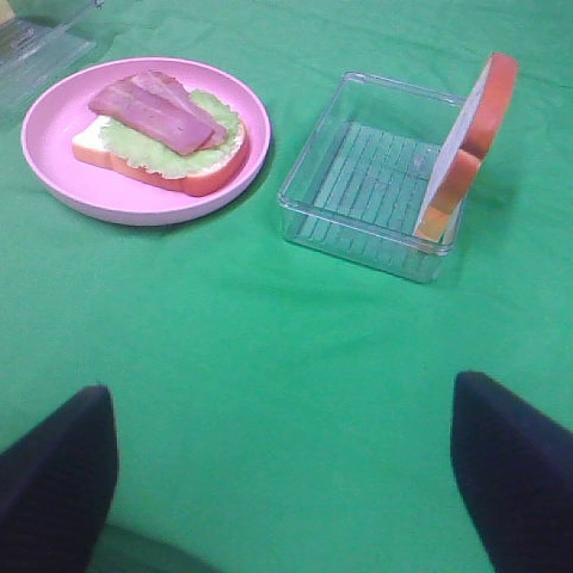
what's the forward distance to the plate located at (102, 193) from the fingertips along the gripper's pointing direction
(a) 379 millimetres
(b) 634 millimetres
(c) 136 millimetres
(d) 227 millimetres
a

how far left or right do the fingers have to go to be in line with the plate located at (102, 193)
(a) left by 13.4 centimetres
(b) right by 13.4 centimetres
a

